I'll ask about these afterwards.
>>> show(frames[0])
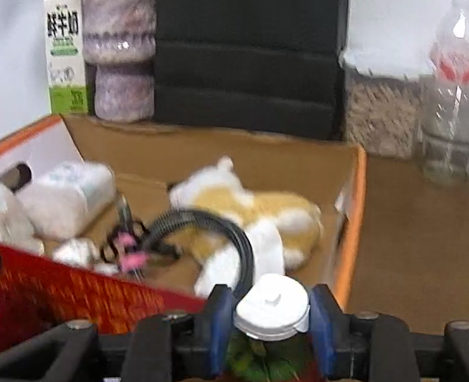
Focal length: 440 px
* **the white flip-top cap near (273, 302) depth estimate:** 5 inches
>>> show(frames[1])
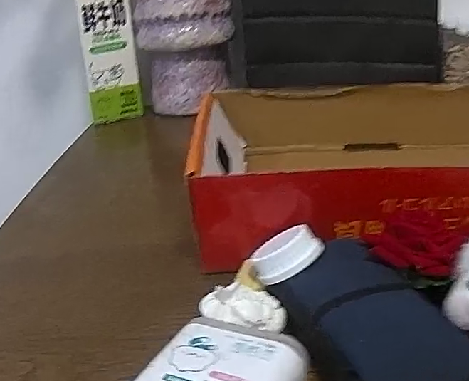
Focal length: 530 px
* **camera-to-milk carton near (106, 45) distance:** 28 inches
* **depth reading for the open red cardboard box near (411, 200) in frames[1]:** 13 inches
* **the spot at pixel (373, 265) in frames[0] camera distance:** 14 inches
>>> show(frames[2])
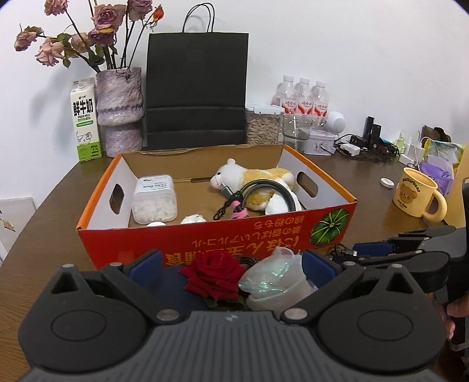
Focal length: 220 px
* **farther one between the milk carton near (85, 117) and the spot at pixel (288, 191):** the milk carton near (85, 117)
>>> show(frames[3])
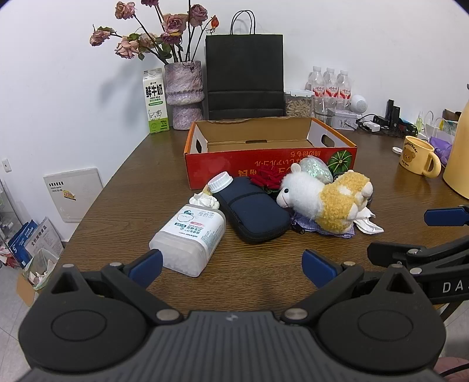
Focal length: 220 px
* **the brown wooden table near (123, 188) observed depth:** 17 inches
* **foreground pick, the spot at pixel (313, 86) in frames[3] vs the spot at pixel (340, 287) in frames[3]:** the spot at pixel (340, 287) in frames[3]
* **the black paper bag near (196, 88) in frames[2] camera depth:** 19 inches
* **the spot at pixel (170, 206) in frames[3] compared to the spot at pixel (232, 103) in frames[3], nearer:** the spot at pixel (170, 206) in frames[3]
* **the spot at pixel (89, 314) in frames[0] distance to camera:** 10 inches
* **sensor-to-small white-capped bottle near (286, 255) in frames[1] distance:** 12 inches
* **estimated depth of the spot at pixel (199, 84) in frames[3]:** 26 inches
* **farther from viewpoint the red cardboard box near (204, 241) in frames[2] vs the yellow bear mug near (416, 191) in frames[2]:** the yellow bear mug
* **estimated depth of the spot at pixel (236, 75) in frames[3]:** 25 inches
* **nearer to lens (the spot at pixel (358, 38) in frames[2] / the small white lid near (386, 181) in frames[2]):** the small white lid near (386, 181) in frames[2]
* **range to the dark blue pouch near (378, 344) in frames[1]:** 9 inches
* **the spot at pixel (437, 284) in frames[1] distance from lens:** 11 inches
